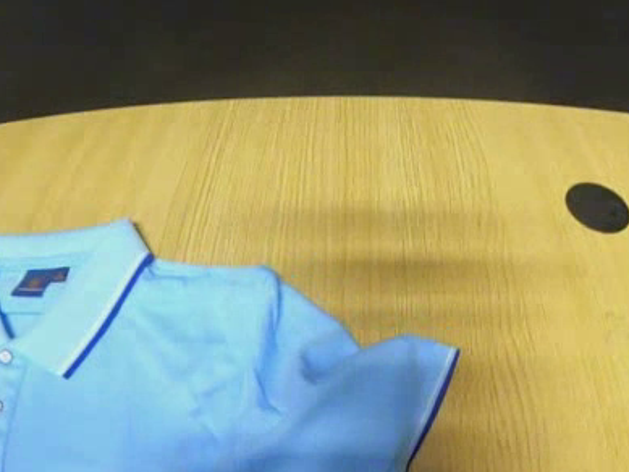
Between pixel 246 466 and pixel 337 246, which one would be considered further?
pixel 337 246

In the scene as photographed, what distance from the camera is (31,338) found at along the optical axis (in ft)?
0.903

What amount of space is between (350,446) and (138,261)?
0.182 meters

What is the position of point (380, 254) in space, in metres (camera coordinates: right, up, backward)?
(0.040, -0.013, -0.315)

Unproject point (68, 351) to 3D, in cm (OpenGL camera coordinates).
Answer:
(-14.4, -7.3, -27.1)

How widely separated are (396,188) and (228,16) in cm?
19.5

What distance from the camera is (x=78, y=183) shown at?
1.267 ft

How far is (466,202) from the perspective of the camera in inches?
13.44

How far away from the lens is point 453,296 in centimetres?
29.0

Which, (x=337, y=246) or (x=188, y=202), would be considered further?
(x=188, y=202)

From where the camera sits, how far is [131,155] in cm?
40.3

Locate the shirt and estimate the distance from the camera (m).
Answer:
(68, 395), 0.253 m

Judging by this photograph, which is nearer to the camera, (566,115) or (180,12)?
(180,12)

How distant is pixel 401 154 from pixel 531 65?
14.3 cm

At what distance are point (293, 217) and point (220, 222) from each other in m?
0.049

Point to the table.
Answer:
[602, 362]

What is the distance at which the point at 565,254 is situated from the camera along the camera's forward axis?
1.000ft

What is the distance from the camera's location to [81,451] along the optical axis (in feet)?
0.745

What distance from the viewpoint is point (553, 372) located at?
0.820 feet
